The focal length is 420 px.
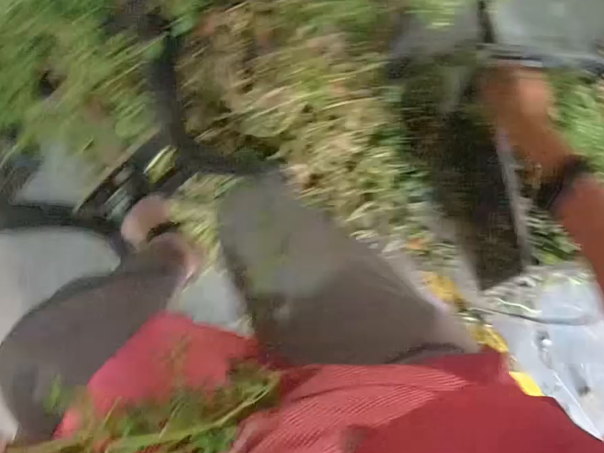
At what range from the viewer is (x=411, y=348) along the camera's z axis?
0.378m

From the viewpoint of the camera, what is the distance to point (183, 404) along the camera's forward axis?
12.53 inches

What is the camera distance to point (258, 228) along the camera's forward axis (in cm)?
46.3

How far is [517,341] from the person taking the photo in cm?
86.9

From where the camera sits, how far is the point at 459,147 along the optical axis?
0.922 m
